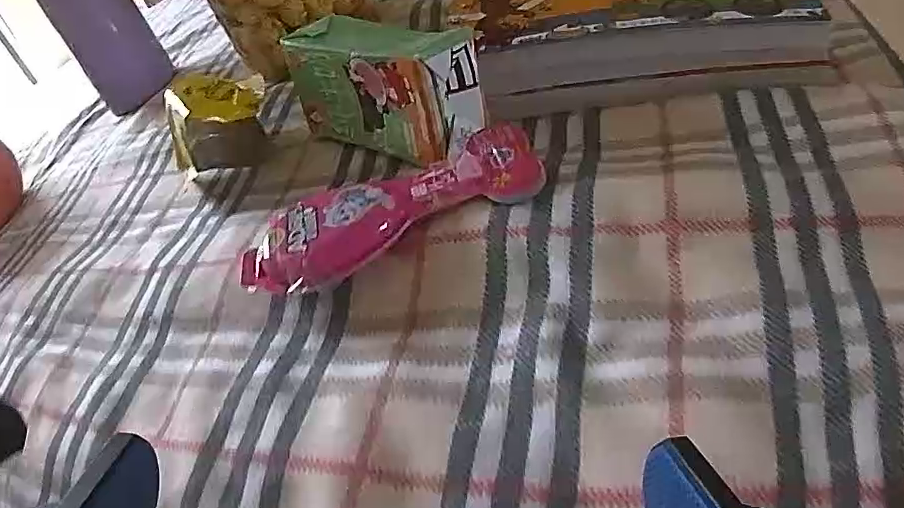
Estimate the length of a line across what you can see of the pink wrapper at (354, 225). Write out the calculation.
Physical size ≈ 10.8 cm
Edges: (241, 276), (530, 147)
Size in the image = sqrt((530 - 241)^2 + (276 - 147)^2) = 316 px
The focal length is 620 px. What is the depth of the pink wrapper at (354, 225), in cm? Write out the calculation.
Distance from the camera = focal length * physical size / size in the image = 620 * 10.8 / 316 = 21.2 cm
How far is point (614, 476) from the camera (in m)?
0.13
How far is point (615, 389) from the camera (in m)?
0.14
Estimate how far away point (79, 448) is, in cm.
19.9
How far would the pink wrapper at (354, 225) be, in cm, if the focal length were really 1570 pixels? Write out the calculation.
Distance from the camera = focal length * physical size / size in the image = 1570 * 10.8 / 316 = 53.7 cm
